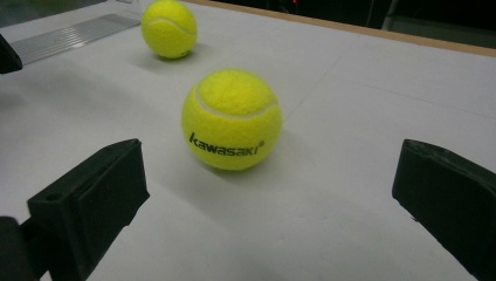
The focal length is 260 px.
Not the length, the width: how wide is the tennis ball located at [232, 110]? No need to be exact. 62 mm
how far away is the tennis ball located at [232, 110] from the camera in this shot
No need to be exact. 144 mm
